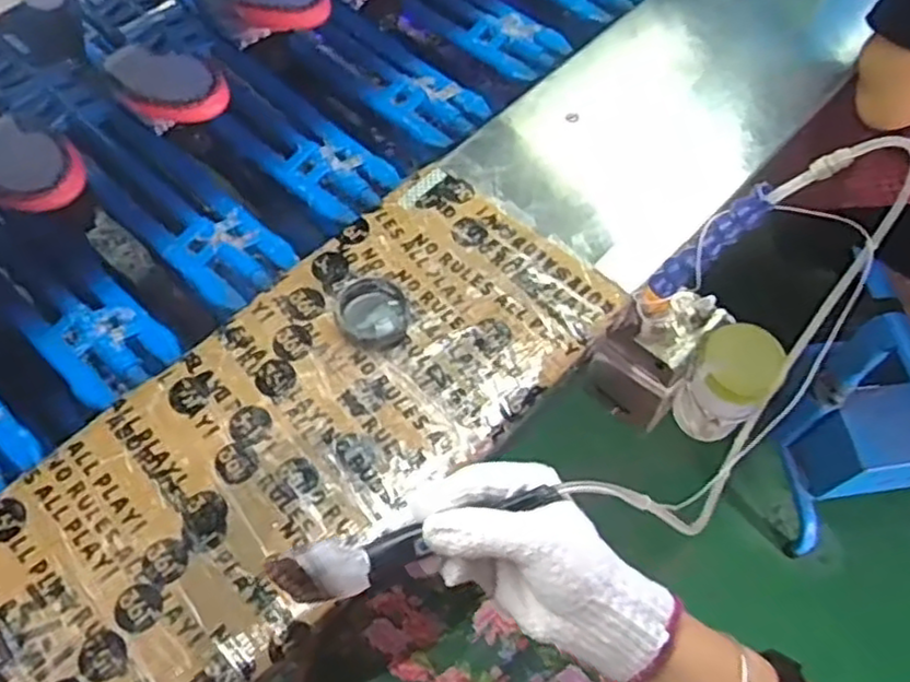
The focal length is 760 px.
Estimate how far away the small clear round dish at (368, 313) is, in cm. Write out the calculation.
Edges: (335, 313), (410, 313)
Physical size ~ 6.5 cm
Size in pixels = 410 - 335 = 75 px
Depth = focal length * physical size / size in pixels = 760 * 6.5 / 75 = 65.9 cm
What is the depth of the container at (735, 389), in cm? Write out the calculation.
Edges: (759, 327), (689, 437)
Physical size ~ 12.2 cm
Size in pixels = sqrt((759 - 689)**2 + (437 - 327)**2) = 130 px
Depth = focal length * physical size / size in pixels = 760 * 12.2 / 130 = 71.3 cm
